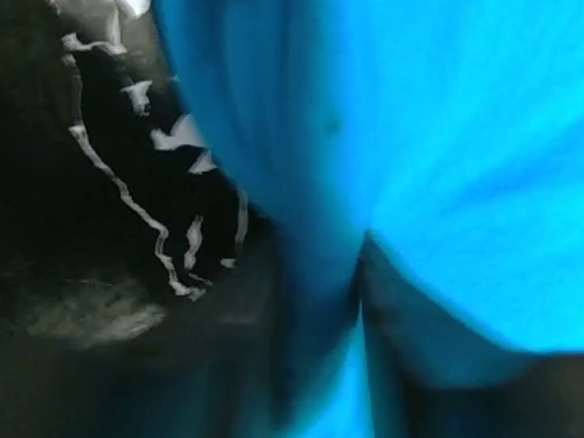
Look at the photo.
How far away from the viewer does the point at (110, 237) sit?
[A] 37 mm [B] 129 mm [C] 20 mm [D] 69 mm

B

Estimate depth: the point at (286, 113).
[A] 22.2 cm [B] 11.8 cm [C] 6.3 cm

B

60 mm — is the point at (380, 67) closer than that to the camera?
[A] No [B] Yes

A

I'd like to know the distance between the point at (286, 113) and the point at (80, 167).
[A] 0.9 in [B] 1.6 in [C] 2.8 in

B

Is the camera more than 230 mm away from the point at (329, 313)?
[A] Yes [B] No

B

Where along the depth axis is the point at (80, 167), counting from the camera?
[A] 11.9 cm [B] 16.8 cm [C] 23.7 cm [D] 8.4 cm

A

